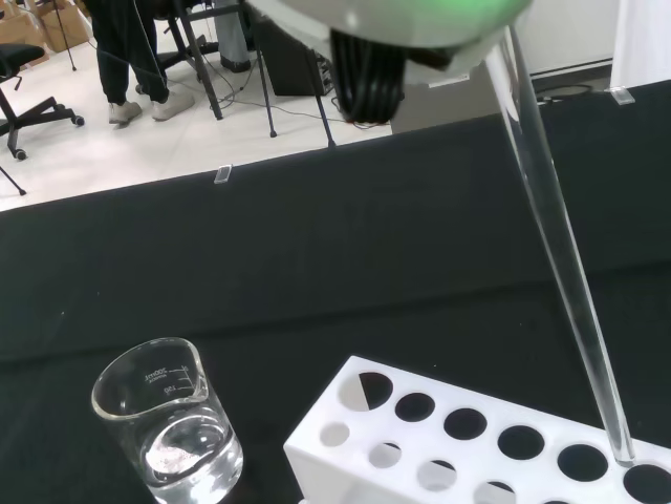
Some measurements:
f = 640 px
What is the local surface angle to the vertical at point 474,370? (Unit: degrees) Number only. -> 90
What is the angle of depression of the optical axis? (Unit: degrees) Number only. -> 33
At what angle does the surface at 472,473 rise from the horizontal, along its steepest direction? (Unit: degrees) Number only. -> 1
